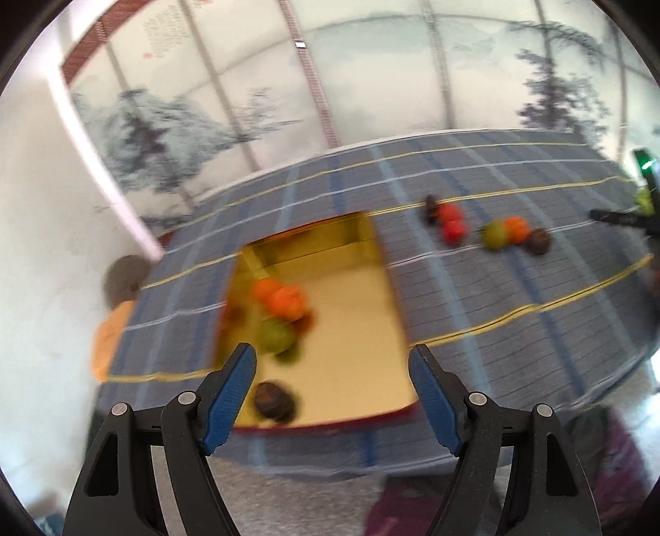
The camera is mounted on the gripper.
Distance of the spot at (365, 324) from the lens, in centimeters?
25.4 centimeters
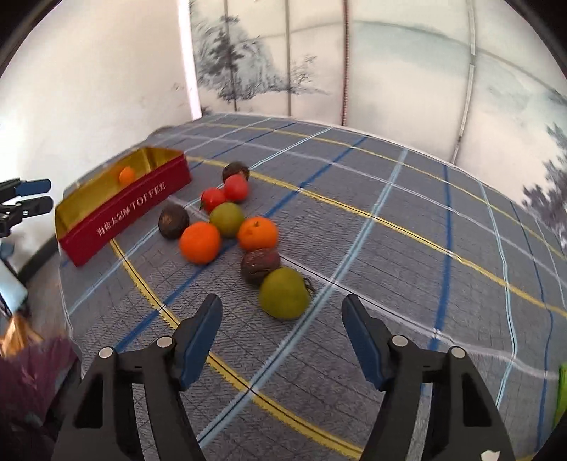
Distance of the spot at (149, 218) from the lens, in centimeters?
25.5 centimeters
